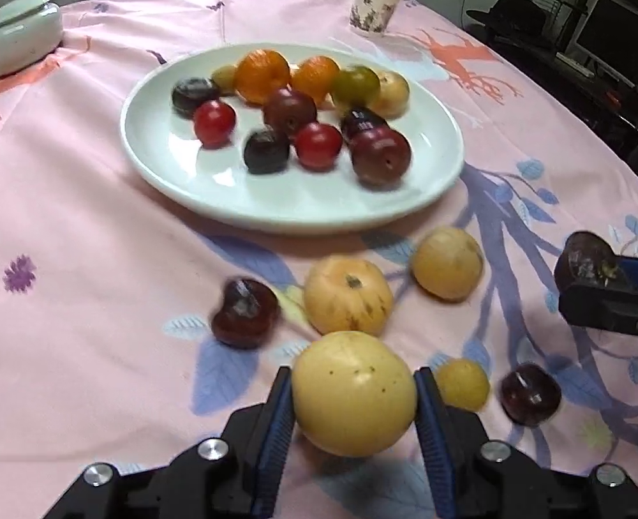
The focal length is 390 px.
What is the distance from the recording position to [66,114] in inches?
11.45

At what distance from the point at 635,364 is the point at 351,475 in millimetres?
208

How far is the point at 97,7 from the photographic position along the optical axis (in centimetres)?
50.4

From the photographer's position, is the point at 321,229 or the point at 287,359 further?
the point at 321,229

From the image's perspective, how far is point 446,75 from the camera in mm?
422

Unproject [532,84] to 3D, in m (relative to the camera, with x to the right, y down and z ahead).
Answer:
(0.297, -0.255, 0.459)

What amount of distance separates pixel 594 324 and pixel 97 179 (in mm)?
298

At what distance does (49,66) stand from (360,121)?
1.322 feet

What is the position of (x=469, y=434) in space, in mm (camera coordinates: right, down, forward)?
(35, 41, 81)

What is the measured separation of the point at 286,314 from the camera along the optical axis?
191 millimetres

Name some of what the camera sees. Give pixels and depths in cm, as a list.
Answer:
- pale yellow fruit [353, 394]: 9.4 cm
- tabletop [34, 228]: 20.8 cm

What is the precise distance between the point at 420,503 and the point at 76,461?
15.2 cm

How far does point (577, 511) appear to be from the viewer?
54mm

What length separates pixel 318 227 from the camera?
19.9 centimetres

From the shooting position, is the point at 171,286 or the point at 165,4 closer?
the point at 171,286

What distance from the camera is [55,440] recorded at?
0.135 metres

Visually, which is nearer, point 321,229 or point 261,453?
point 261,453

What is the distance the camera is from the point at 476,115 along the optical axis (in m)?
0.370
